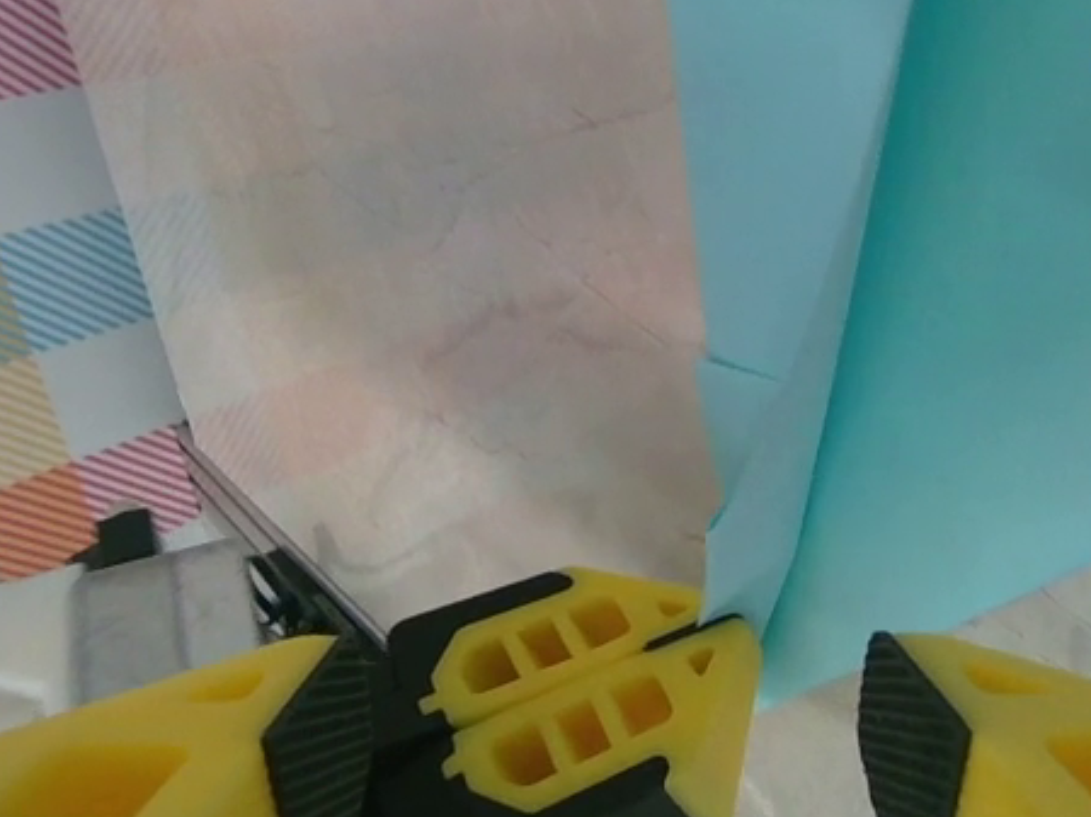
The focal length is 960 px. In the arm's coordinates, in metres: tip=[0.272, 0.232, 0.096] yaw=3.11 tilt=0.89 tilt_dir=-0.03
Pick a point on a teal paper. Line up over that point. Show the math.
Teal paper: at (1014, 398)
Spot straight below the gripper: (1057, 393)
Offset right in the picture ≈ -0.006 m
Offset up in the picture ≈ -0.003 m
Picture right, in the arm's axes = (cos(yaw), sin(yaw)) = (cos(3.11), sin(3.11)) = (-1.000, 0.032)
Picture up, in the arm's axes = (-sin(yaw), cos(yaw)) = (-0.032, -1.000)
Move = offset right × picture right + offset up × picture up = -0.006 × (-1.000, 0.032) + (-0.003) × (-0.032, -1.000) = (0.006, 0.003) m
Target = tip + move = (0.272, 0.232) + (0.006, 0.003) = (0.278, 0.235) m
Length of the move = √(0.006² + 0.003²) = 0.007 m
Lined up before the move (within 0.02 m)? 0.007 < 0.02, so yes
